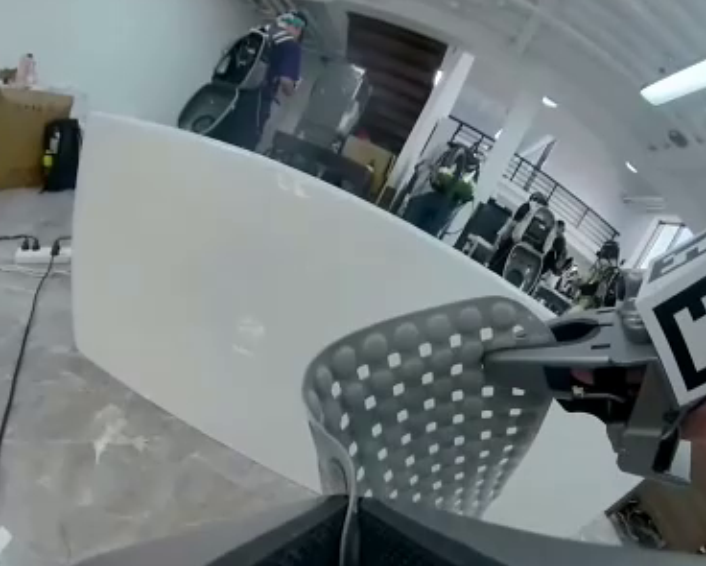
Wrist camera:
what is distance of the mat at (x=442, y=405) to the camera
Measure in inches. Somewhere near 7.5 in.
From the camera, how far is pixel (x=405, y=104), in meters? I'd say 3.938 m.
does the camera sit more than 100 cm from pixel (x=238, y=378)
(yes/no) No.
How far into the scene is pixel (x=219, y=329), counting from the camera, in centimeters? Somewhere near 47.3 cm.
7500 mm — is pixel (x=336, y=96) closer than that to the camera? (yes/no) Yes.
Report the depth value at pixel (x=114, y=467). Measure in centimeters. 38.0 cm from the camera.
